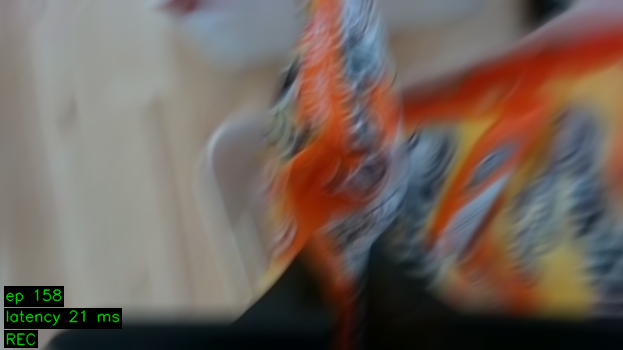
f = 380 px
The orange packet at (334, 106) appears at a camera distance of 0.086 meters.
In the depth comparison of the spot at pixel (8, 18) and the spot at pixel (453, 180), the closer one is the spot at pixel (453, 180).
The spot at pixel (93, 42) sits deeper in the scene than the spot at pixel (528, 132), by 0.109 meters.
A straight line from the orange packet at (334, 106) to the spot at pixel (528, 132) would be 0.091 meters long.
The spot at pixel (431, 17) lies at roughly 0.241 meters from the camera.
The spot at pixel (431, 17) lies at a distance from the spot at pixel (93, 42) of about 0.224 meters.
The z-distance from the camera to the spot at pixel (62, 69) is 0.247 meters.
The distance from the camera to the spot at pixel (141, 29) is 0.250 meters.
